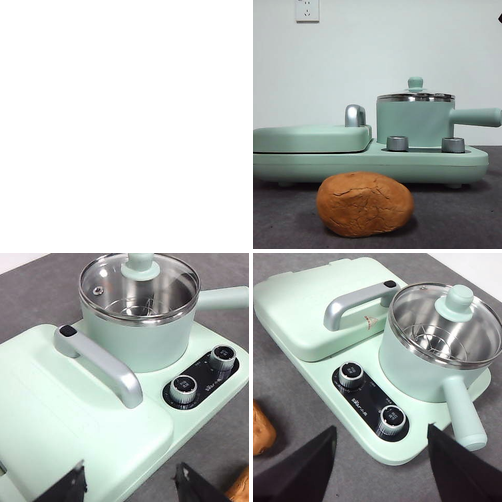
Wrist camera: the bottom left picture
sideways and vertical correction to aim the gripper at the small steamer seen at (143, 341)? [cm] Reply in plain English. 1.4 cm to the right and 0.9 cm up in the end effector's frame.
